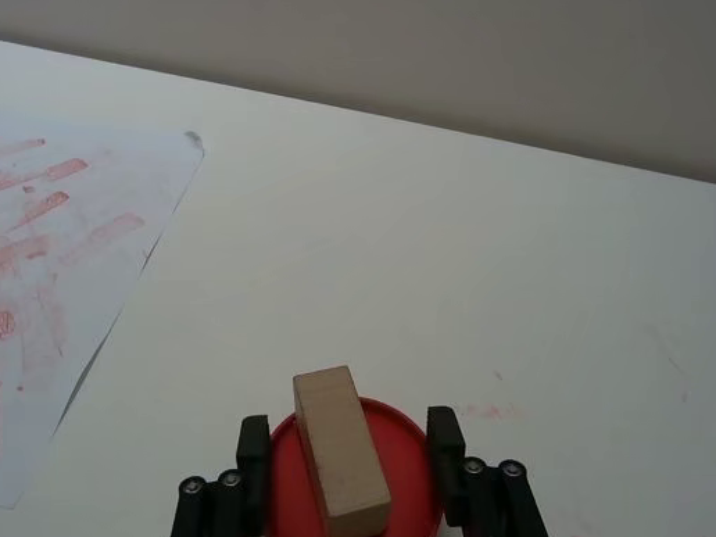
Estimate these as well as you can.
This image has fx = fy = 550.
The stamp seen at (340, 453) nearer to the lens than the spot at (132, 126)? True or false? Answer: true
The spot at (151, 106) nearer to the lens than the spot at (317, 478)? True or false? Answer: false
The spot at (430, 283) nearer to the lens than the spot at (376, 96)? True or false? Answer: true
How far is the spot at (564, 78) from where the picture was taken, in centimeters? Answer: 30.5 cm
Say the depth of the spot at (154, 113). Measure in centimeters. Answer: 32.3 cm
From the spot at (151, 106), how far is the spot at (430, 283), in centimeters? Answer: 20.3 cm
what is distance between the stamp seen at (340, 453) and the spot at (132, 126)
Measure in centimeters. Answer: 24.3 cm
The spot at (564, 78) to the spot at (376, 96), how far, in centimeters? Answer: 10.8 cm
